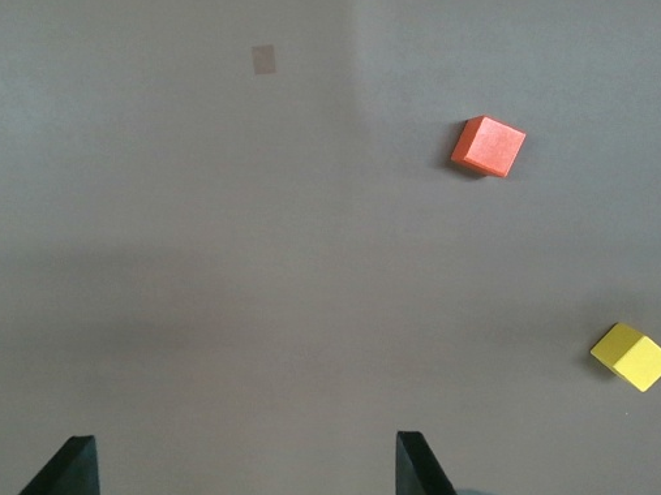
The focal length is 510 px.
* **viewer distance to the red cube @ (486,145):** 20 in
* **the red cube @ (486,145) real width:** 2 in
